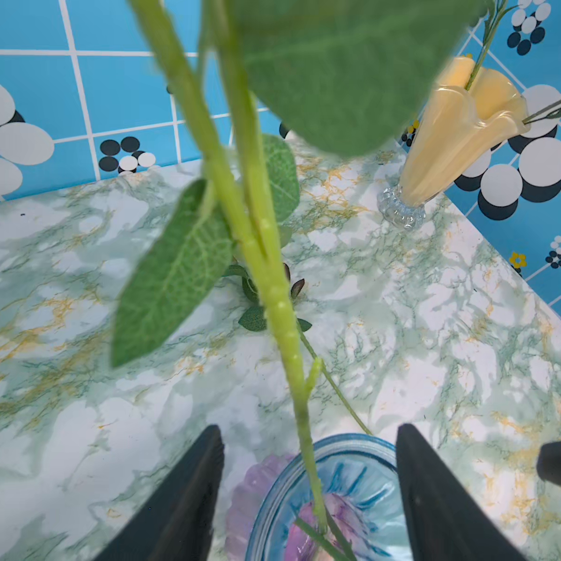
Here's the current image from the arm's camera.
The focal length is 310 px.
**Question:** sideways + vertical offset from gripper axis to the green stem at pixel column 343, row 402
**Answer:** Right by 0.049 metres, then down by 0.228 metres.

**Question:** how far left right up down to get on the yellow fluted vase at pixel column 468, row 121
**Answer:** Right by 0.202 metres, then up by 0.059 metres.

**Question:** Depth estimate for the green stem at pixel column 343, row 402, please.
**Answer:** 0.385 metres.

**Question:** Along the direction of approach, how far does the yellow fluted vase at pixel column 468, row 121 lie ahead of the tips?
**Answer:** 0.356 metres.

